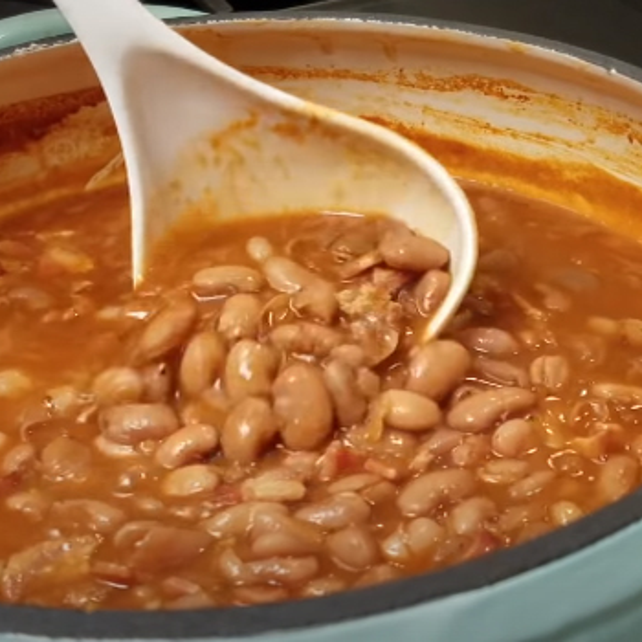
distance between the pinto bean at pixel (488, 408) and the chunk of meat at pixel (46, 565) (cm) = 10
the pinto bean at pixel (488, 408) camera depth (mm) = 406
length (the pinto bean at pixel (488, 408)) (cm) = 2
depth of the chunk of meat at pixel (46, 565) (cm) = 37
